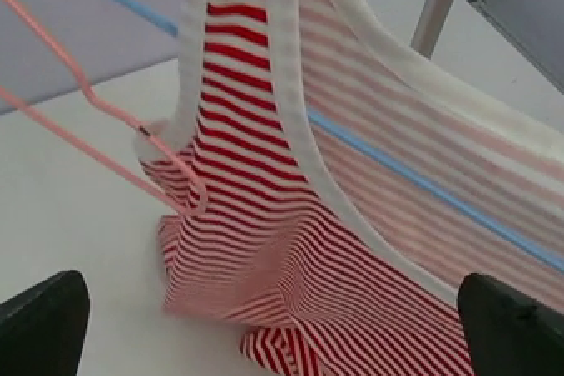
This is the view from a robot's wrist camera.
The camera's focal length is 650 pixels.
The striped cloth at [320, 250] is located one hundred ninety-two millimetres from the end effector's fingertips.
